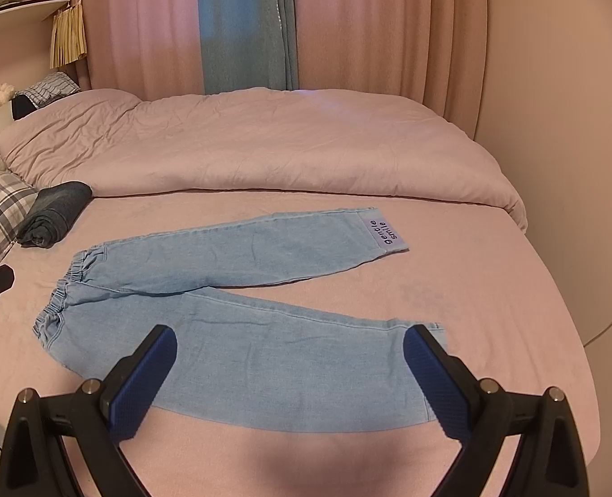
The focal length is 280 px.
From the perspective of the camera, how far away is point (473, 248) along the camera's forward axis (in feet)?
1.51

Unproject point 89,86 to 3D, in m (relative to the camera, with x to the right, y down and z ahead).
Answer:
(-1.258, -0.960, 1.028)

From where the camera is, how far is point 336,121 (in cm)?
77.6

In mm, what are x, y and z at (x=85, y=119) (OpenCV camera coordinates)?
(-908, -539, 776)

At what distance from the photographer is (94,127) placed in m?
0.80

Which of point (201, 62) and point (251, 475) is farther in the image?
point (201, 62)

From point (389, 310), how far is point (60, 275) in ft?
2.06

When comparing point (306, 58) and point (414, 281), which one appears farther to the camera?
point (306, 58)

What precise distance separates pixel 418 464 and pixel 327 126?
784mm

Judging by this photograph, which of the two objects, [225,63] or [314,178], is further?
[225,63]

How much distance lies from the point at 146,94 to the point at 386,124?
1.22m

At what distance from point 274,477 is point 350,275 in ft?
0.99

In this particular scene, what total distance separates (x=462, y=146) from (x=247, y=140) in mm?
591

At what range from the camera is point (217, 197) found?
59.3 centimetres

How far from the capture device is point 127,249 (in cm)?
46.0

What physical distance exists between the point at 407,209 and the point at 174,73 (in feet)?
4.26

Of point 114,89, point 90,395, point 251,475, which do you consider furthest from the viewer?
point 114,89

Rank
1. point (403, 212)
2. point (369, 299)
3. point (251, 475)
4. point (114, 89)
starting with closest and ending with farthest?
point (251, 475), point (369, 299), point (403, 212), point (114, 89)

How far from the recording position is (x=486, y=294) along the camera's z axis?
14.80 inches

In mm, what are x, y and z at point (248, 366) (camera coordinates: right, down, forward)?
(-67, 140, 304)

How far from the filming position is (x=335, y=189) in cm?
58.8

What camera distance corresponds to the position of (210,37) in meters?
0.96

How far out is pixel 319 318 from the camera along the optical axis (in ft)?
1.18
